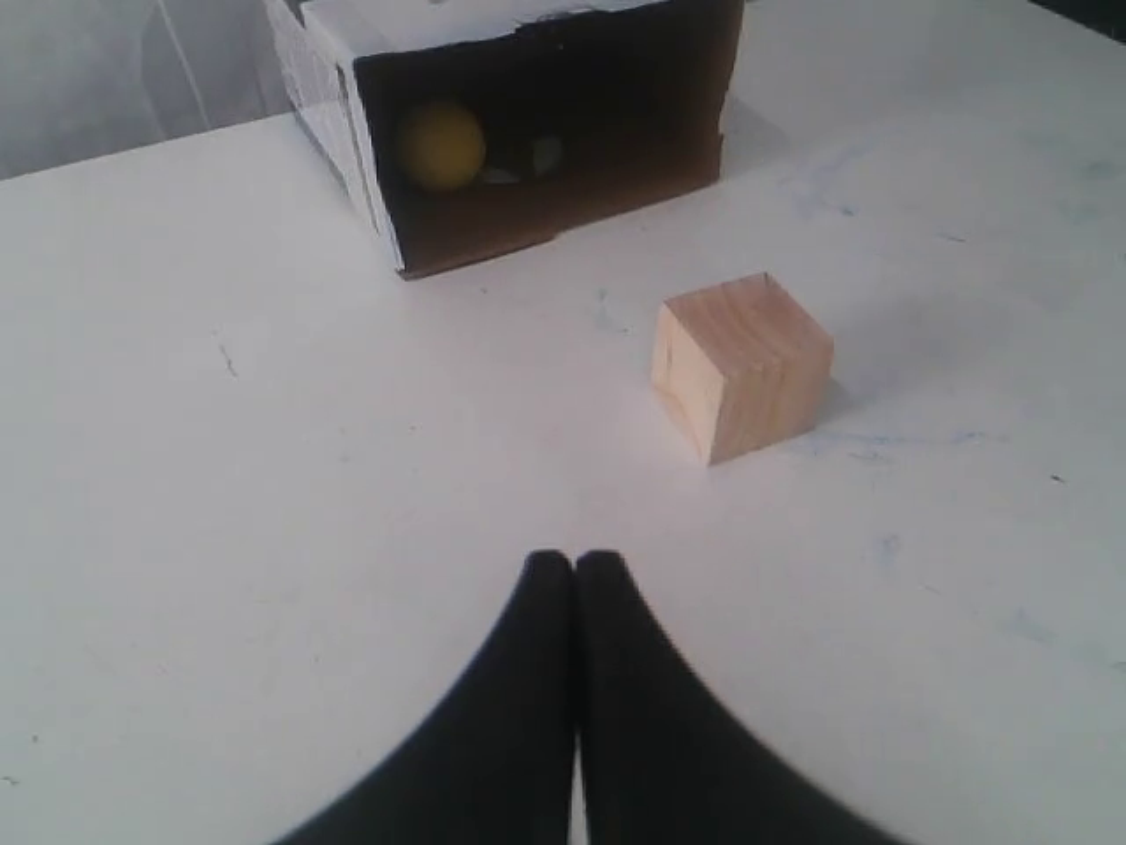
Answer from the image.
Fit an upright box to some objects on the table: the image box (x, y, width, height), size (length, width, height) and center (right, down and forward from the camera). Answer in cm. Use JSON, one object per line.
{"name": "wooden block", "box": [653, 273, 181, 192], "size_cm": [6.0, 5.9, 6.1], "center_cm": [8.3, -2.2, 41.9]}

